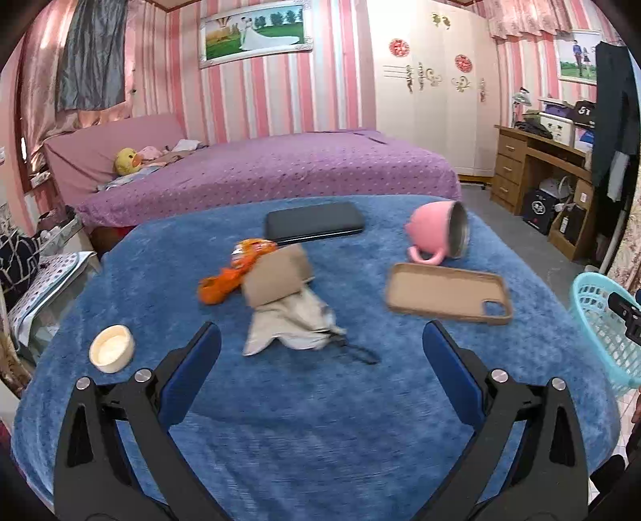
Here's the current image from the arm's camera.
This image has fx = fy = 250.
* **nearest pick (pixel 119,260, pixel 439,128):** pixel 119,260
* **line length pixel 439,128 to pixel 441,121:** 8.0 cm
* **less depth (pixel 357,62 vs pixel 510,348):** pixel 510,348
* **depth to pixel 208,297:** 25.8 cm
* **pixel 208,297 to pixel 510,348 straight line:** 32.5 cm
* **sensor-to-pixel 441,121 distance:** 204.8 cm
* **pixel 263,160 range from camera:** 105.6 cm
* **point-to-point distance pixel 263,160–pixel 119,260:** 84.8 cm
